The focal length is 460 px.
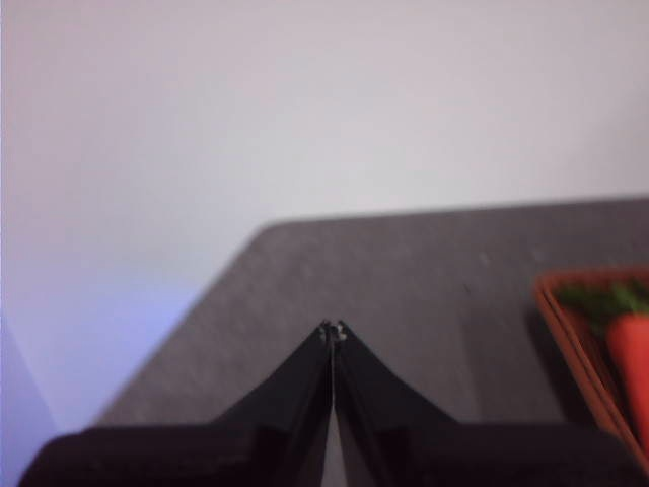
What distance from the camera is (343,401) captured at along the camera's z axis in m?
0.10

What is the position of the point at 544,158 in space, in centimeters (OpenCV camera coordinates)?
(32.8, -13.2, 71.7)

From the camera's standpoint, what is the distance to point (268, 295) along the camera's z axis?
588mm

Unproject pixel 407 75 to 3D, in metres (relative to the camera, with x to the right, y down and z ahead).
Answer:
(0.115, -0.258, 0.707)

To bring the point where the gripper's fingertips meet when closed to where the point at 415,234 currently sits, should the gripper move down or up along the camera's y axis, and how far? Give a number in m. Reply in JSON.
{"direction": "up", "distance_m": 0.041}

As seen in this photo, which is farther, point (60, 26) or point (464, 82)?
point (60, 26)

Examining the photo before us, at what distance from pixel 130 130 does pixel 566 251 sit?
2.348 feet

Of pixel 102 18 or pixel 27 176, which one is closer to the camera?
pixel 102 18

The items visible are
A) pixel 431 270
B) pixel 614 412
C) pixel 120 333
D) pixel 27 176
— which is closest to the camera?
pixel 614 412

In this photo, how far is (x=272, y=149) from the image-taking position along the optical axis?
78.8cm

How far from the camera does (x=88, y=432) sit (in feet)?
0.19

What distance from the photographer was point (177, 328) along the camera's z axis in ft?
1.78

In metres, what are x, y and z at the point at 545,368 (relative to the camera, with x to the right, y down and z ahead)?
(0.183, 0.107, 0.398)

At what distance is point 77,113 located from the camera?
2.632ft

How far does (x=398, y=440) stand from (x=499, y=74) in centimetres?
72.0

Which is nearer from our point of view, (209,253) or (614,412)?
(614,412)

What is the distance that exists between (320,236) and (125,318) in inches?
18.48

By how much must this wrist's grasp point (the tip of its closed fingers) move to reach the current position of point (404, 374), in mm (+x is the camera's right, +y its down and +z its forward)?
(65, 91, 283)

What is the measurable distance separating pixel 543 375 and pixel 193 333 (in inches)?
14.31

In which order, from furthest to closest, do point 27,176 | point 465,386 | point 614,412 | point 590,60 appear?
point 27,176 > point 590,60 > point 465,386 > point 614,412

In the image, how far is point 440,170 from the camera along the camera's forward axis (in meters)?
0.75

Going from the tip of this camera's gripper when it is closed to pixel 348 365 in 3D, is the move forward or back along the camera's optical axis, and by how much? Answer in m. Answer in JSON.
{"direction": "back", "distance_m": 0.031}

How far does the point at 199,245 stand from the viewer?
87.0 cm

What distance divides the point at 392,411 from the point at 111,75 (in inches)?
33.37

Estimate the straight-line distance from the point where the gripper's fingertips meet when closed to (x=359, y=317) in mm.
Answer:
386

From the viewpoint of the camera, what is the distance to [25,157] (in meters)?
0.84

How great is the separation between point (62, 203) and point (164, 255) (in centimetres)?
20.8
